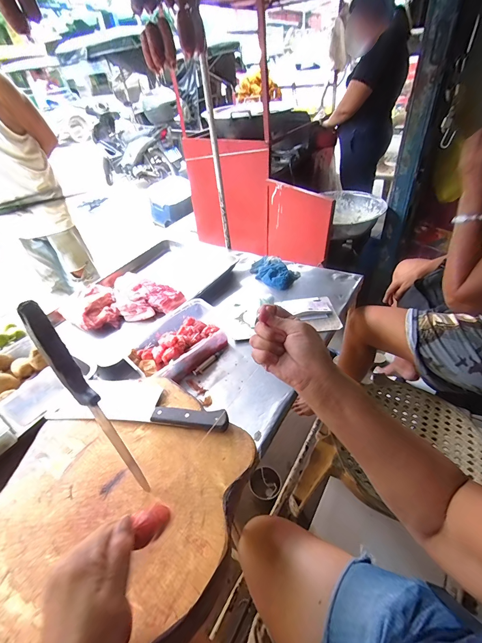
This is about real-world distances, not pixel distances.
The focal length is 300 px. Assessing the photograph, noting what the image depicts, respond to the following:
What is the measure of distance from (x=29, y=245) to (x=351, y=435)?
1836 mm

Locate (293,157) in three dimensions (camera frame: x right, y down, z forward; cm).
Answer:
(30.1, -93.9, 171.4)

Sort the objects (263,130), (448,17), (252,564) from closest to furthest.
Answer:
(252,564), (448,17), (263,130)

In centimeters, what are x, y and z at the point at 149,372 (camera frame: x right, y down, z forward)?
(-20.6, 11.4, 67.3)

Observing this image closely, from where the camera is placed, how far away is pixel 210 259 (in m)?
1.316

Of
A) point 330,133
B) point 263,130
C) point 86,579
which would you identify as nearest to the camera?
point 86,579

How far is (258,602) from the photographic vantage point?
0.523 meters

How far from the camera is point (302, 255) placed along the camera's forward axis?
5.452 ft

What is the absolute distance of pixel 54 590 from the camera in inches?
9.13

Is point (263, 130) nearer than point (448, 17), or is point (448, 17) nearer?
point (448, 17)

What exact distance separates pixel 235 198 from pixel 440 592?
5.959ft

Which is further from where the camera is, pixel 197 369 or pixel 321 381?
pixel 197 369

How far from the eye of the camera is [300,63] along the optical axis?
202.7 centimetres

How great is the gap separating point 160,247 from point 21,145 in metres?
0.796

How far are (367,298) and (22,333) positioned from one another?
1556mm

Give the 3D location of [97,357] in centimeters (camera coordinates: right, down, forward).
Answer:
(-36.6, 9.2, 76.0)

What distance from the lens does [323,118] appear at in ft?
6.128

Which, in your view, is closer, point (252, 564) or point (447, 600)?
point (447, 600)

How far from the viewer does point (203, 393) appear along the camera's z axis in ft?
2.292

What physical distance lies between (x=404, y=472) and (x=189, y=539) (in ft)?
0.940

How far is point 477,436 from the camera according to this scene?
0.786 meters

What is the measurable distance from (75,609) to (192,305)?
25.80 inches

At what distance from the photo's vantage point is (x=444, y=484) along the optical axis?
0.337 meters
